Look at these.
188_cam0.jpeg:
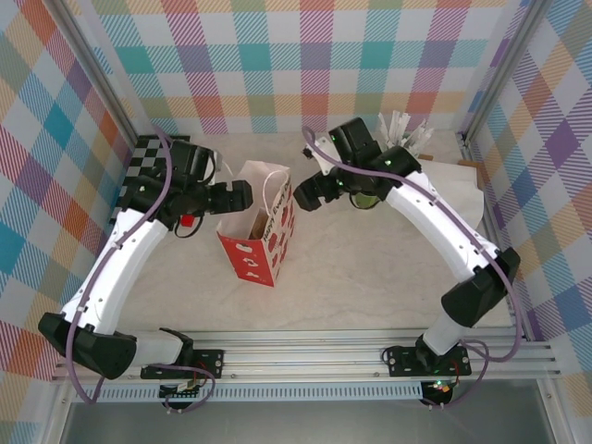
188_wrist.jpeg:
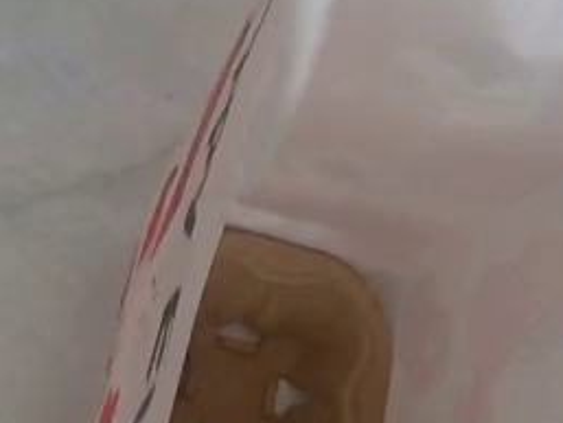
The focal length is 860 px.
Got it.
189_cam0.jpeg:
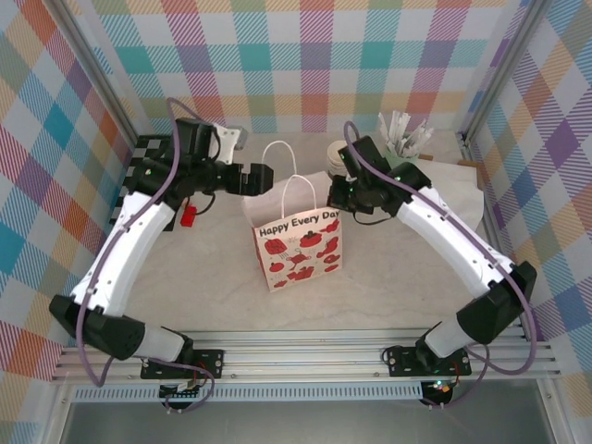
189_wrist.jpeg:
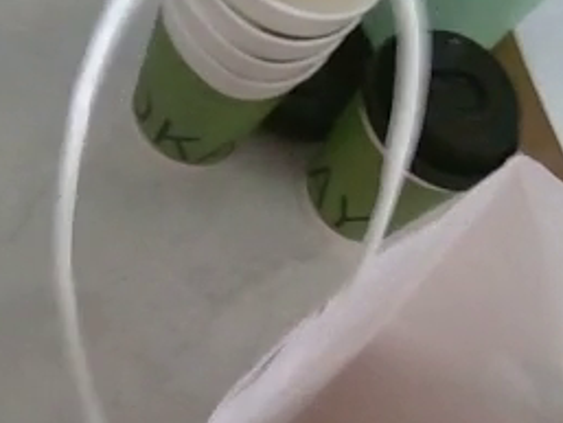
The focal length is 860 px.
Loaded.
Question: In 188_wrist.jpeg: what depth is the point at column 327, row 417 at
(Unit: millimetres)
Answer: Depth: 343 mm.

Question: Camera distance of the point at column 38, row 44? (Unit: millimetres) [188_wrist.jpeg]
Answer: That's 387 mm.

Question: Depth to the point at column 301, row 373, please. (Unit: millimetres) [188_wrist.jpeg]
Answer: Around 362 mm.

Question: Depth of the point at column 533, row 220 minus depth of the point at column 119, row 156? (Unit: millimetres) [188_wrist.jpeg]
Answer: That's about -113 mm.

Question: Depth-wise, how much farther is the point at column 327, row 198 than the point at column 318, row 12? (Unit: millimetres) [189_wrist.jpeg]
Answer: Approximately 120 mm.

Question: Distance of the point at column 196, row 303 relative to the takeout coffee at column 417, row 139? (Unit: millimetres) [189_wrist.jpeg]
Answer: My estimate is 144 mm.

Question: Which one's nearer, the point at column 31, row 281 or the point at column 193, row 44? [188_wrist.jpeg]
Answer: The point at column 31, row 281 is closer to the camera.

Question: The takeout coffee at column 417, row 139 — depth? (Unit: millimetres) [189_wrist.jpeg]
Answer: The camera is 424 mm from the takeout coffee at column 417, row 139.

